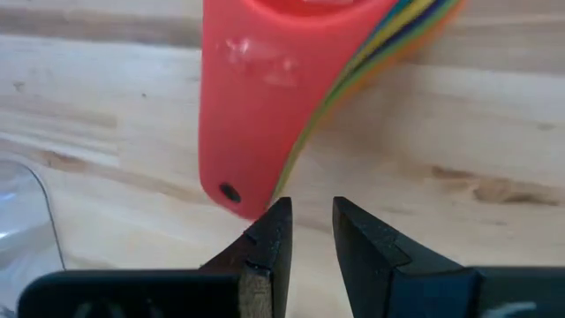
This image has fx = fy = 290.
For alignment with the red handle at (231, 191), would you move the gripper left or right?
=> The answer is left.
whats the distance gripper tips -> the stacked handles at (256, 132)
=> Approximately 38 mm.
